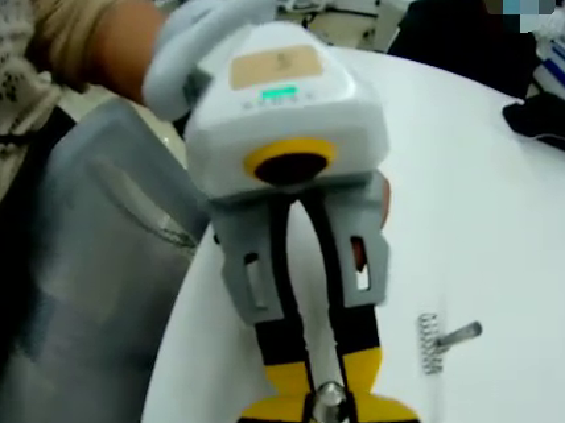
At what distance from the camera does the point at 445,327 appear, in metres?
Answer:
0.193 metres.
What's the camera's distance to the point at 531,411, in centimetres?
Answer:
12.5 centimetres.
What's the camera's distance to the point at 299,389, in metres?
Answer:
0.115 metres.
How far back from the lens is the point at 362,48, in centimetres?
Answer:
235.8 centimetres.
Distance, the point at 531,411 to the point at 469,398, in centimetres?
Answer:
8.3 centimetres.
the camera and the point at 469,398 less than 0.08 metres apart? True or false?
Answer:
False.
